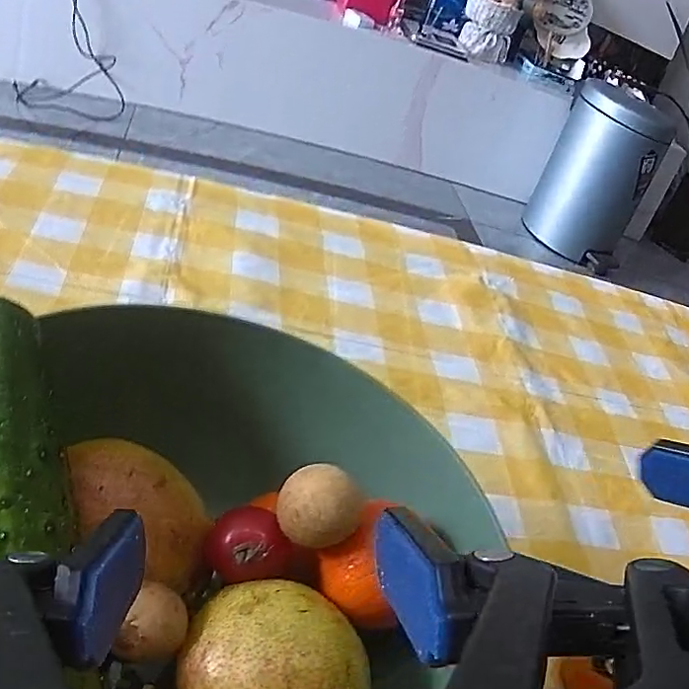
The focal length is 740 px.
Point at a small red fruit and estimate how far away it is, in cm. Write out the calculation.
Location: (247, 547)
Edge pixels: (202, 548), (288, 539)
Span in pixels = √((288 - 202)² + (548 - 539)²) = 86 px
True span ≈ 2.7 cm
Depth = focal length × true span / span in pixels = 740 × 2.7 / 86 = 23.2 cm
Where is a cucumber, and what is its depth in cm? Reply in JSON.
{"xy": [6, 476], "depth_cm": 19.2}
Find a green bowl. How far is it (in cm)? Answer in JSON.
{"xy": [242, 405], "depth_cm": 28.4}
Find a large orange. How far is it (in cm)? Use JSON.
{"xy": [345, 570], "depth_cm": 22.5}
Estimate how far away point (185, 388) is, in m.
0.279
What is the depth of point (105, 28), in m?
1.511
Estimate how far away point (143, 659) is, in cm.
20.1
